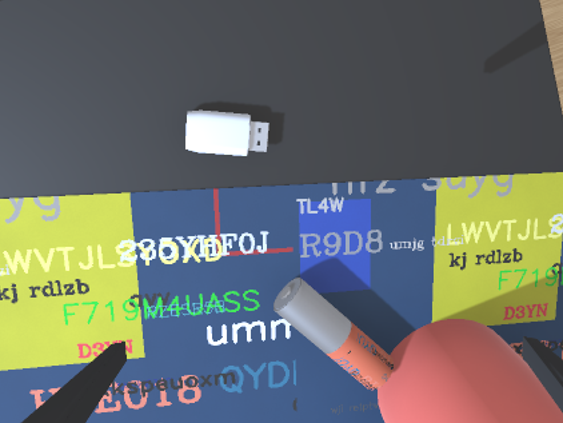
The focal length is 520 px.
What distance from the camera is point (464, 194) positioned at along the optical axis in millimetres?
272

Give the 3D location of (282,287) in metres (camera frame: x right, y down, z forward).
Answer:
(0.001, 0.040, 0.276)

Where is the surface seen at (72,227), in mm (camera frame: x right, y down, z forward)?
(-101, 7, 258)

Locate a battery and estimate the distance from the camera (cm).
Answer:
(334, 334), 26.3 cm

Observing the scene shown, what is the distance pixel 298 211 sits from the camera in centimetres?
26.6

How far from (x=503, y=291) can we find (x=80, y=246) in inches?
8.96

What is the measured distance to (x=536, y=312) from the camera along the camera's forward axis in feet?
0.969

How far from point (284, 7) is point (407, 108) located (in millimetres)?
79

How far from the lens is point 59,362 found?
0.904 feet

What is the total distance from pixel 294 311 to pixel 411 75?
13.2 centimetres

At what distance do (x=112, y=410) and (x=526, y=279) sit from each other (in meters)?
0.237

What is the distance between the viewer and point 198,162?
25.6 centimetres

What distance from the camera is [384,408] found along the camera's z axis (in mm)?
284

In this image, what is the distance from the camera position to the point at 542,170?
0.273 metres

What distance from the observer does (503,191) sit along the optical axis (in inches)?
10.78

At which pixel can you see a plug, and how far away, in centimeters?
(224,134), 24.4 centimeters
